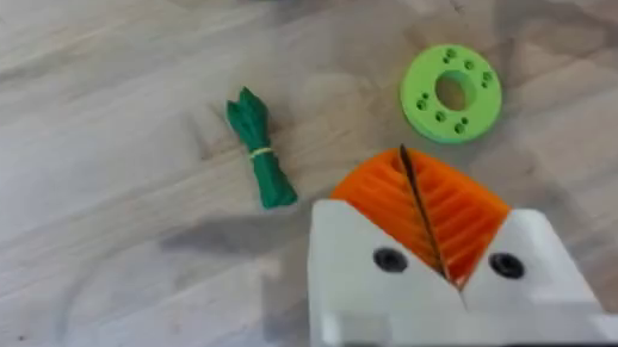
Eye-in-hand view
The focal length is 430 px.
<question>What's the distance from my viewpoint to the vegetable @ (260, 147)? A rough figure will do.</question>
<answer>About 14 inches</answer>
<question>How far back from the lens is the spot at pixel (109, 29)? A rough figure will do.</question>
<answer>About 16 inches</answer>
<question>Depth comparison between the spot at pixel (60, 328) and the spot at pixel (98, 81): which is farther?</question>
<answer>The spot at pixel (98, 81)</answer>
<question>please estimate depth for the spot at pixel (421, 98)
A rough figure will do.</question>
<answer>About 16 inches</answer>
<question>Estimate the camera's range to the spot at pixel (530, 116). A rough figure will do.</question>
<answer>About 17 inches</answer>
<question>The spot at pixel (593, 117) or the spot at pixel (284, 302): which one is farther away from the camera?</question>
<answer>The spot at pixel (593, 117)</answer>
